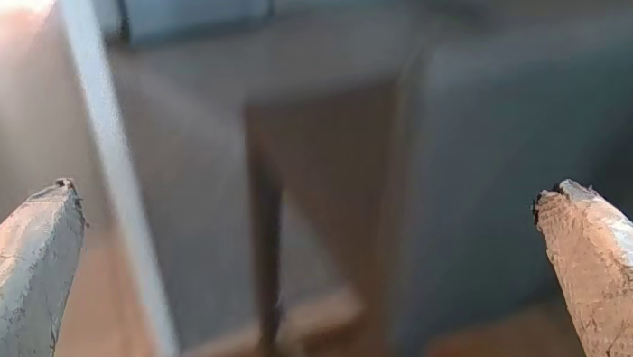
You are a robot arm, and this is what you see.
what depth is the point at (209, 311) at
Measure in m. Tell me briefly.
Depth: 1.21m.
what is distance of the point at (111, 267) to the camera
Measure in m. Answer in a sentence.
I'd estimate 1.32m.
Please compute the straight-line distance between the point at (561, 81) and the point at (291, 295). Measure in m. Tell me briefly.
roughly 0.94m
